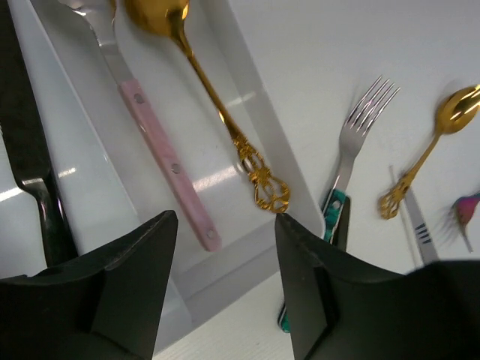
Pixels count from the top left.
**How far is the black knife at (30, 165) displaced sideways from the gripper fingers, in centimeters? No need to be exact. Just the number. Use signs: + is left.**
11

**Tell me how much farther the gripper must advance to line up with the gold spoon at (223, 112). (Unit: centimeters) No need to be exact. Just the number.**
8

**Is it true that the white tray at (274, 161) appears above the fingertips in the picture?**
Yep

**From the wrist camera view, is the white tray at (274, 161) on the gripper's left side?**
Nope

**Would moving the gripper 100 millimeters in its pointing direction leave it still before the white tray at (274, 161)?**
Nope

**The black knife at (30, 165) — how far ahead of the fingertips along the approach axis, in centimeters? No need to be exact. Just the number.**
3

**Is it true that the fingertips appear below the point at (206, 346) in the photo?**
Nope

